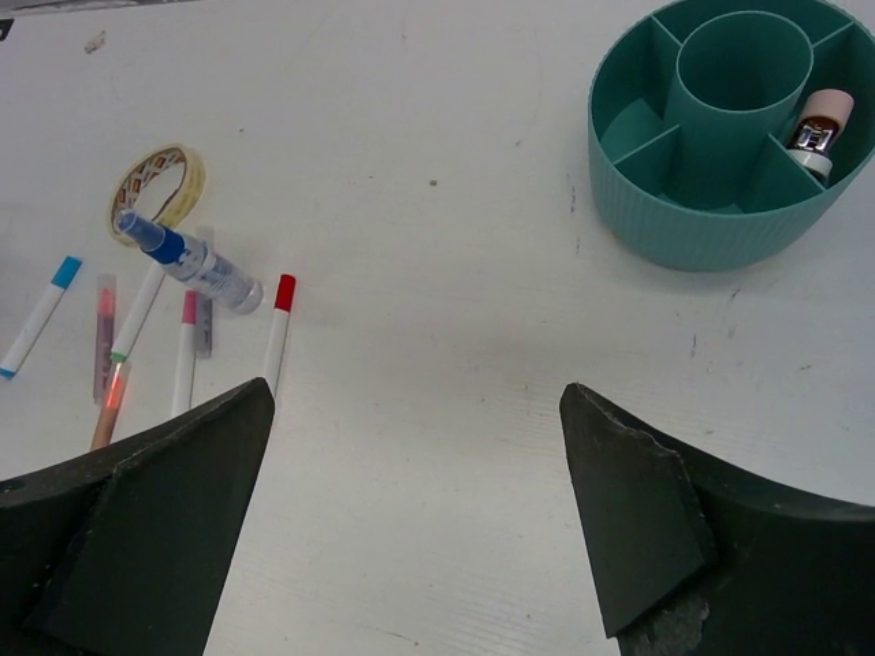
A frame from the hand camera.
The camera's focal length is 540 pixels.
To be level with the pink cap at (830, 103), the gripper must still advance 18.4 cm.
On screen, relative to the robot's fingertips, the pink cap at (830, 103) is higher.
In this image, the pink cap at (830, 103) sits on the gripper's right.
